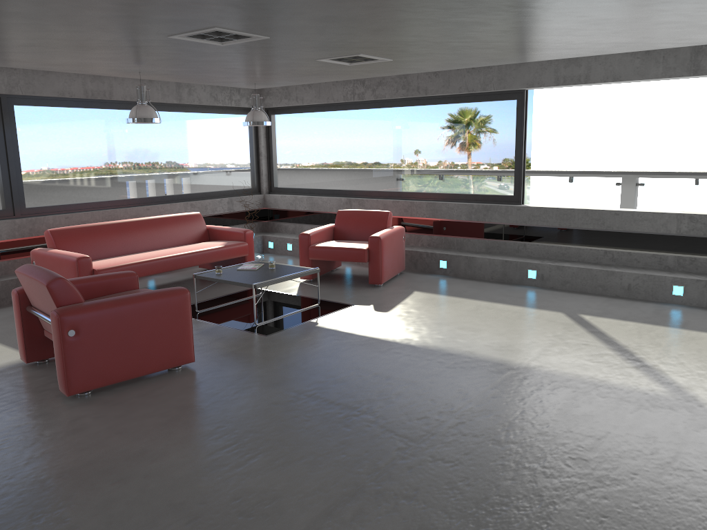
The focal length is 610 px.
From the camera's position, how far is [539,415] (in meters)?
4.06

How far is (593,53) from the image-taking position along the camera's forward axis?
6090 mm

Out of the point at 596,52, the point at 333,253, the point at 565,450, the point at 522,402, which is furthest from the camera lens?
the point at 333,253

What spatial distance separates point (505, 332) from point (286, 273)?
240 centimetres

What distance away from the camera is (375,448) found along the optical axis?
12.0ft

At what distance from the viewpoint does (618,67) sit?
7.10 metres

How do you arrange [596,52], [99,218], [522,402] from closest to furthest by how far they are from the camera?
[522,402]
[596,52]
[99,218]

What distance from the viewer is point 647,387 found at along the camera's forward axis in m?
4.49

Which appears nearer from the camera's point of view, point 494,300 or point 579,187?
point 494,300

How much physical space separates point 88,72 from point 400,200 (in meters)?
4.52

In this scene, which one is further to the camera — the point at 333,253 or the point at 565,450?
the point at 333,253

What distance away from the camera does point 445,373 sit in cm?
483

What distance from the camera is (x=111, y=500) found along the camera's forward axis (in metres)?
3.16

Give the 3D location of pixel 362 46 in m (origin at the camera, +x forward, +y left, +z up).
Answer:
(5.42, -0.08, 1.94)

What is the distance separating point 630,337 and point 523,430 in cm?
237

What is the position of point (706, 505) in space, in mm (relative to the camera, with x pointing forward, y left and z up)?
(3024, -1744, -1188)

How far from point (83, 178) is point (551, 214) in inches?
246

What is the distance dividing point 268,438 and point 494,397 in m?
1.63

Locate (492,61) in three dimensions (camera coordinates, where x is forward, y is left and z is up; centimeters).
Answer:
(651, -148, 217)

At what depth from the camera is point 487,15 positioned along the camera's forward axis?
4.21 metres

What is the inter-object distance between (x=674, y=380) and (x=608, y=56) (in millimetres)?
4202

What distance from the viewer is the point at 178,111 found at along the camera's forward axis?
9368 millimetres

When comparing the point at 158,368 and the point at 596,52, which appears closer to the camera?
the point at 158,368
